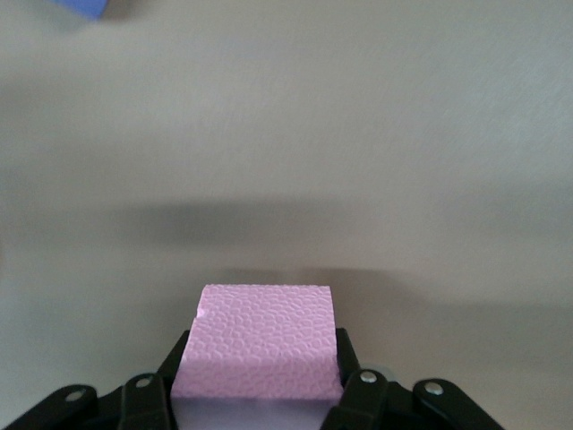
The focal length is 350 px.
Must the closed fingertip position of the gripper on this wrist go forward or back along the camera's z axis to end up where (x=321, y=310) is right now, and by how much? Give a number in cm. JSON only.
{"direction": "back", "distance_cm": 2.1}

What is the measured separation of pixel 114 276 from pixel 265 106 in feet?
0.528

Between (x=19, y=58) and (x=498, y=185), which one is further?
(x=19, y=58)

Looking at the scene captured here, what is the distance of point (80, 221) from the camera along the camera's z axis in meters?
0.249

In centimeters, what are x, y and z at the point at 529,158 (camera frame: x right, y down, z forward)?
(13.1, -3.2, 18.6)

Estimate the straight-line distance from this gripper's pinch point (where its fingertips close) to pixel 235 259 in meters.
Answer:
0.075

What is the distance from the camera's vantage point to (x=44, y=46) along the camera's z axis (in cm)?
23.8

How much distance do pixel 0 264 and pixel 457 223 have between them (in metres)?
0.330

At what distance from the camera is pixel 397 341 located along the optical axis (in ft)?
0.714

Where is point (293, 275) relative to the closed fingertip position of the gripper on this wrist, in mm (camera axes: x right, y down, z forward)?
(14, -22, 57)

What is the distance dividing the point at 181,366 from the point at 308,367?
46mm

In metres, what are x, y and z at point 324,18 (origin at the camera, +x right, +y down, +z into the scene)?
(0.021, -0.116, 0.201)

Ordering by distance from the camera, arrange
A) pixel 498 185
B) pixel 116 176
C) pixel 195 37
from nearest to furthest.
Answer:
1. pixel 498 185
2. pixel 195 37
3. pixel 116 176

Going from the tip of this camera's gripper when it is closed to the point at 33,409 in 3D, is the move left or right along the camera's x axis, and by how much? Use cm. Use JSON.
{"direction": "left", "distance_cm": 6.2}

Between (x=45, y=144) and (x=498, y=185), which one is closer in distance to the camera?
(x=498, y=185)

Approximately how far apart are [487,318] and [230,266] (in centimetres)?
16.0

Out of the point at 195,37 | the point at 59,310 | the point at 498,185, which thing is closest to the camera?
the point at 498,185

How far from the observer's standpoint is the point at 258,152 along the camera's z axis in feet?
0.707

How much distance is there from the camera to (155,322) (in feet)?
0.804

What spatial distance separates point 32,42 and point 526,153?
1.062 ft

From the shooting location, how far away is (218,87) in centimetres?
21.6

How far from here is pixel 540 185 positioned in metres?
0.187

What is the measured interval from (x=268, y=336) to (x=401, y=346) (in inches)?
4.89

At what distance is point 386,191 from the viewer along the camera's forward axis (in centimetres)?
20.7

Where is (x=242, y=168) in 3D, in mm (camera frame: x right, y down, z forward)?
(-29, -30, 219)

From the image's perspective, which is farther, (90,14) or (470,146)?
(90,14)

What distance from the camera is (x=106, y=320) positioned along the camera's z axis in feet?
0.833
